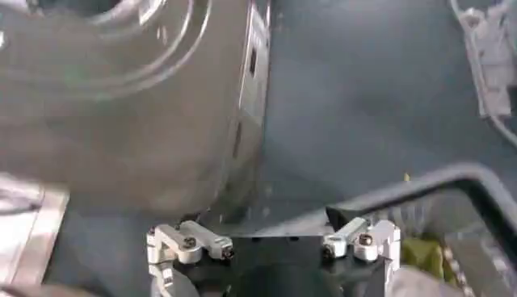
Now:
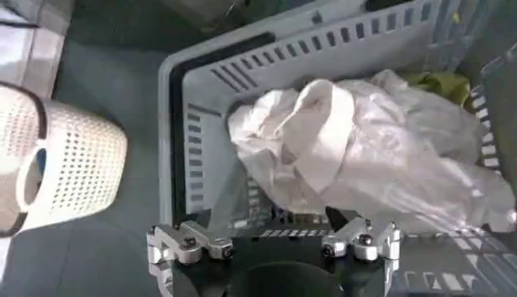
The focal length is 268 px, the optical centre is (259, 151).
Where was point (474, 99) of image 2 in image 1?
[450, 261]
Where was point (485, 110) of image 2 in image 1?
[462, 274]
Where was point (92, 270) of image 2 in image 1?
out of view
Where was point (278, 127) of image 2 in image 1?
out of view
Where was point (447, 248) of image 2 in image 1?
out of view
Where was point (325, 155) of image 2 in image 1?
out of view
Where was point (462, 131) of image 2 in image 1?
out of view
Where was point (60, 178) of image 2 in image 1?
out of view
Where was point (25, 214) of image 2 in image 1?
out of view
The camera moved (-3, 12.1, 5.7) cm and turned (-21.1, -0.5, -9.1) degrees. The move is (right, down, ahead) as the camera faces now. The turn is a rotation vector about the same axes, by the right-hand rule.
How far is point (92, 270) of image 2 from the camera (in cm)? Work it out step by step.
In image 1: out of view, so can't triangulate
Depth ≈ 66.9 cm
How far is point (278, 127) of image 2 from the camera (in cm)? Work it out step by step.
In image 1: out of view, so can't triangulate
Depth ≈ 38.8 cm
